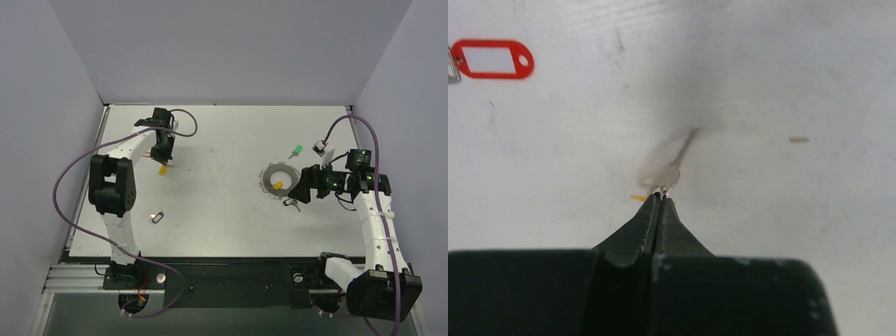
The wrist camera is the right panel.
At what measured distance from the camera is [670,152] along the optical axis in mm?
190

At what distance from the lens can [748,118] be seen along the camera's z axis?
0.568 feet

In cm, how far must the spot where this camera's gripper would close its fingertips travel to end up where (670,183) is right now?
5.5

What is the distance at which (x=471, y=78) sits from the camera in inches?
6.80

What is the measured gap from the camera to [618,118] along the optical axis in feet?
0.590

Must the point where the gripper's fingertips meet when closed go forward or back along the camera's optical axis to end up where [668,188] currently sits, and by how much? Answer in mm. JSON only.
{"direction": "forward", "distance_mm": 56}

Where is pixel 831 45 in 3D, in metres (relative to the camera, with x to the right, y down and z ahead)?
(0.088, -0.068, 0.149)

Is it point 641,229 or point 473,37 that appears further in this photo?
point 473,37

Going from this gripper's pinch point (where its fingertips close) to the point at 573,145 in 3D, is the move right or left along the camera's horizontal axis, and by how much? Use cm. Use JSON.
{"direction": "left", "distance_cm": 6.3}

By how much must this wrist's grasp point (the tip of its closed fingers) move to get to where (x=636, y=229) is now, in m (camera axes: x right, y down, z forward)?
(-0.007, 0.003, -0.053)

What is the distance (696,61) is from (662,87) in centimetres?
2.6

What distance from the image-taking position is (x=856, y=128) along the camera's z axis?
0.171 meters

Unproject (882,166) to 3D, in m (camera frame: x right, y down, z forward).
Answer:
(0.143, -0.003, 0.183)

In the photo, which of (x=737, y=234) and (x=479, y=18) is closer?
(x=479, y=18)

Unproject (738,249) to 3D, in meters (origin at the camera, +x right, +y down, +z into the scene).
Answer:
(0.058, 0.067, 0.234)

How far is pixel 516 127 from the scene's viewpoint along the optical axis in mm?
189

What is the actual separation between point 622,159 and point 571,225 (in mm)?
84

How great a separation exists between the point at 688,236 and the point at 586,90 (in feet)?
0.402

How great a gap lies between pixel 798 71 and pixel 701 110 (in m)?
0.059

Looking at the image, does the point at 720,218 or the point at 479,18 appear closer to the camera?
the point at 479,18

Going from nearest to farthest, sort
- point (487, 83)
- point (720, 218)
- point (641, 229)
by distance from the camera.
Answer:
point (641, 229) → point (487, 83) → point (720, 218)

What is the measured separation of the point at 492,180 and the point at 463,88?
2.83 inches

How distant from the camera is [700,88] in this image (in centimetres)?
16.6

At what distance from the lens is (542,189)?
21.5cm

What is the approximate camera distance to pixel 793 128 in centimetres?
17.5

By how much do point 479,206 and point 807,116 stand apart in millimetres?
262

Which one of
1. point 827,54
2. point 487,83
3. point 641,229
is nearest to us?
point 641,229
